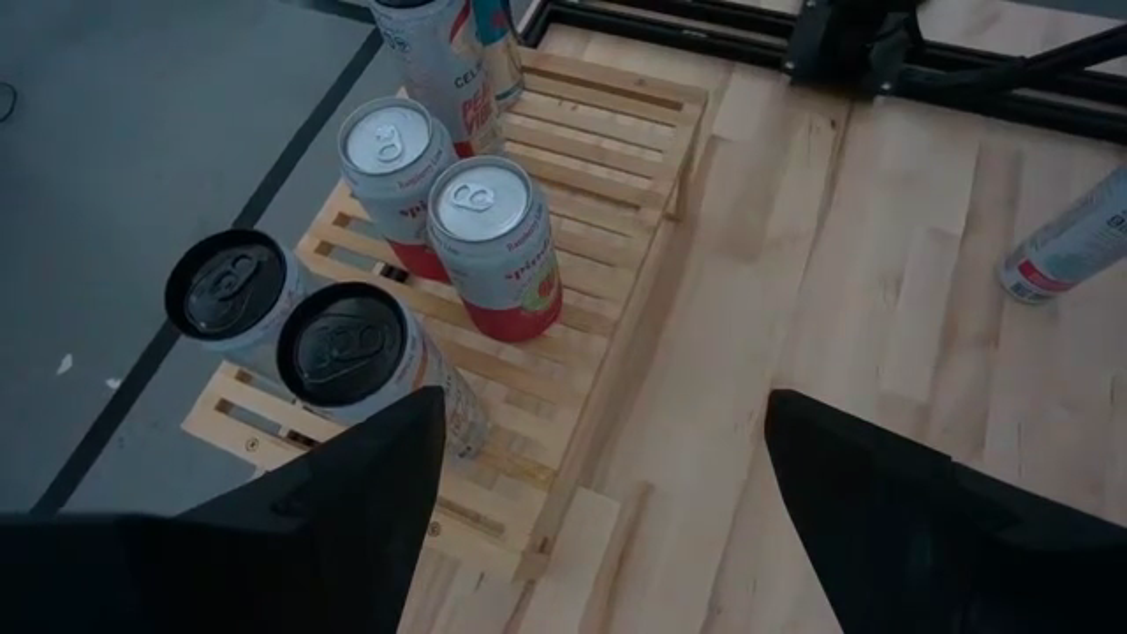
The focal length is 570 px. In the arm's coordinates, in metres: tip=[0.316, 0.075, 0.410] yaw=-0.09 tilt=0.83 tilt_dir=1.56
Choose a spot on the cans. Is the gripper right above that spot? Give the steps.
Cans: at (497, 247)
Where the gripper would land: (624, 573)
Gap right in the picture: about -0.057 m
Gap up in the picture: about 0.130 m
Picture right, in the arm's axes = (cos(yaw), sin(yaw)) = (cos(-0.09), sin(-0.09)) = (0.996, -0.090)
Picture up, in the arm's axes = (-sin(yaw), cos(yaw)) = (0.090, 0.996)
Move = gap right * picture right + gap up * picture up = -0.057 * (0.996, -0.090) + 0.130 * (0.090, 0.996) = (-0.045, 0.135) m
Goal = tip + move = (0.316, 0.075) + (-0.045, 0.135) = (0.271, 0.210) m
Distance to move = sqrt((-0.045)^2 + 0.135^2) = 0.142 m
Lined up (within 0.02 m)? 0.142 >= 0.02, so no
